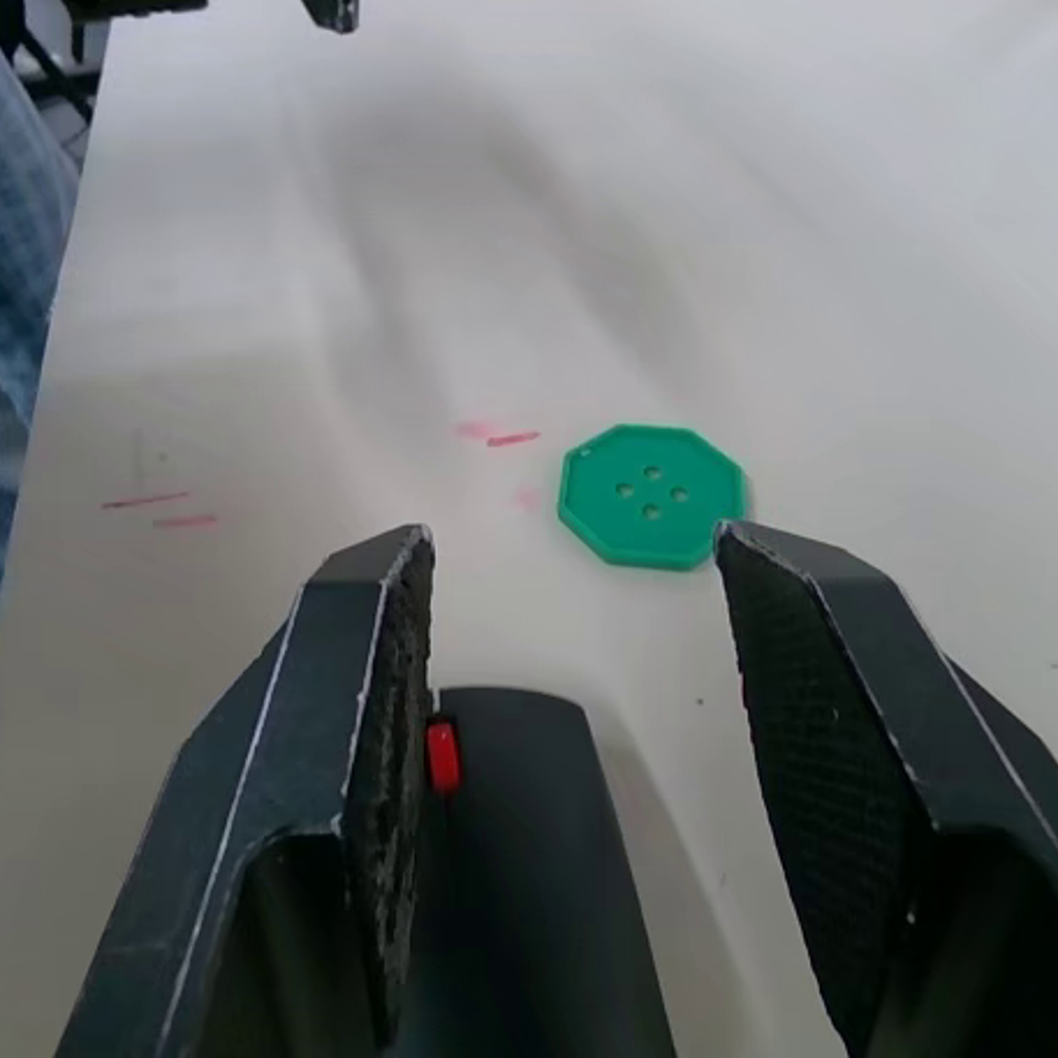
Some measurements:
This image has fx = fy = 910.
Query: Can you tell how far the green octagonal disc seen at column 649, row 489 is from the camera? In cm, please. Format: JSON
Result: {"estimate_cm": 23.0}
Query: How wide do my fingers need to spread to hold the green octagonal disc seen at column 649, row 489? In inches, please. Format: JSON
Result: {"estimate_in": 1.8}
